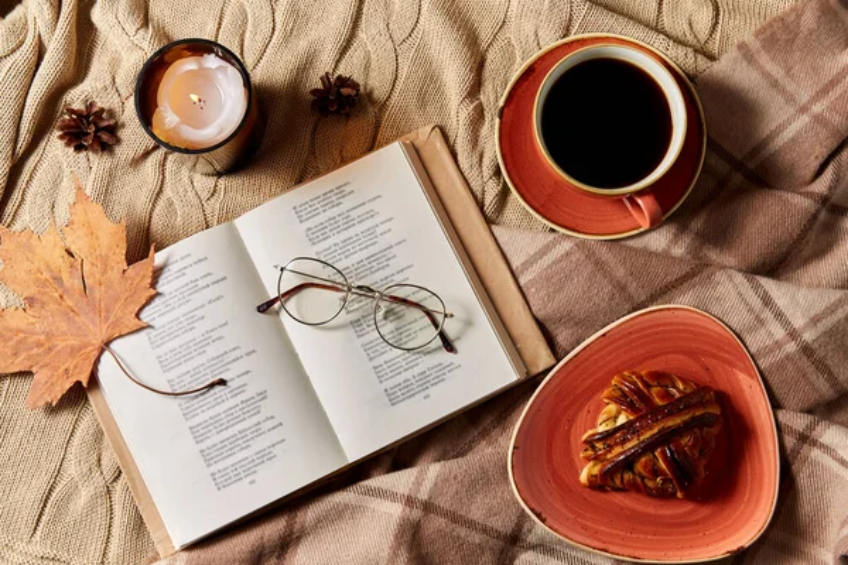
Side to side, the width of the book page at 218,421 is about one hundred forty-five millimetres.
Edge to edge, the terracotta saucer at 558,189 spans one hundred fifty-three millimetres.
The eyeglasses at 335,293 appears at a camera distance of nine hundred forty-four millimetres.
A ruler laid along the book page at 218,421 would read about two hundred ten millimetres.
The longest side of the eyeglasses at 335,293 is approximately one hundred twenty-eight millimetres.
